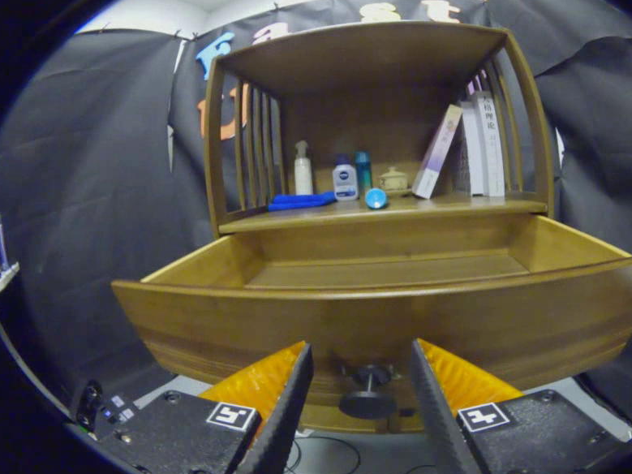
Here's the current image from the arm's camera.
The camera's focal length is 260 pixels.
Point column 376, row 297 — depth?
Its depth is about 12.6 cm.

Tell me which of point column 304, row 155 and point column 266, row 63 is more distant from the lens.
Point column 304, row 155, I'd say.

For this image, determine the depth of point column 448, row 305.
Depth: 11.7 cm.

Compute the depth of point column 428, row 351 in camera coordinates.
It's 11.5 cm away.

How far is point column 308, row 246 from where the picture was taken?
50.3 cm or so.

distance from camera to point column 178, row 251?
Close to 119.5 cm.

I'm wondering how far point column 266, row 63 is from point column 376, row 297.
Around 57.8 cm.

